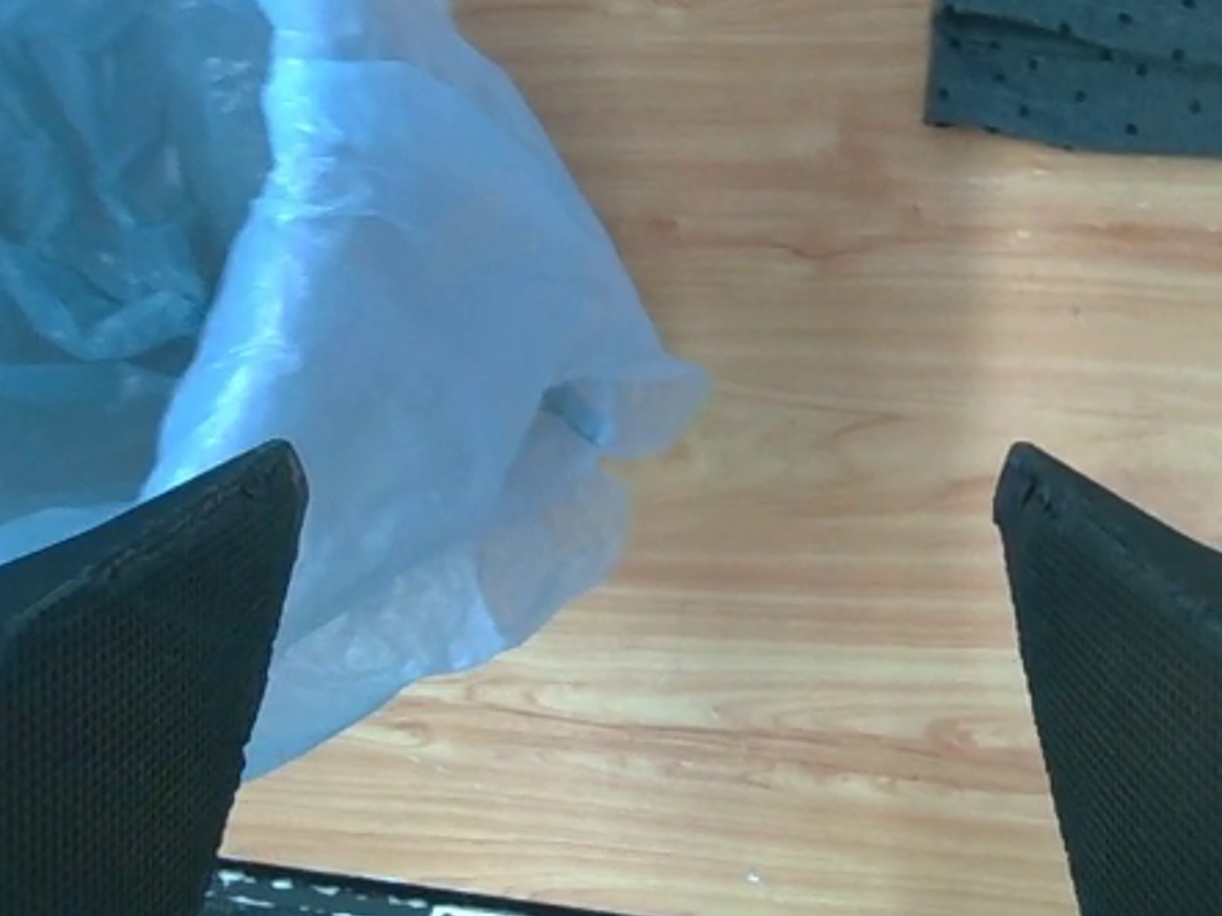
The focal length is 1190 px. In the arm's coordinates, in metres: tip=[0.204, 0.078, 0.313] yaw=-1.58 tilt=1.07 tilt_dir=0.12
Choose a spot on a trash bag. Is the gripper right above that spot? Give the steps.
Trash bag: at (56, 194)
Going straight down, the gripper lands at: (868, 513)
Gap right in the image ≈ -0.255 m
Gap up in the image ≈ 0.104 m
Image right, in the arm's axes = (cos(yaw), sin(yaw)) = (cos(-1.58), sin(-1.58)) = (-0.009, -1.000)
Image up, in the arm's axes = (-sin(yaw), cos(yaw)) = (1.000, -0.009)
Move = gap right × image right + gap up × image up = -0.255 × (-0.009, -1.000) + 0.104 × (1.000, -0.009) = (0.106, 0.254) m
New position = tip + move = (0.204, 0.078) + (0.106, 0.254) = (0.310, 0.332) m
Distance to move = √(0.106² + 0.254²) = 0.275 m
Lined up (within 0.02 m)? 0.275 ≥ 0.02, so no
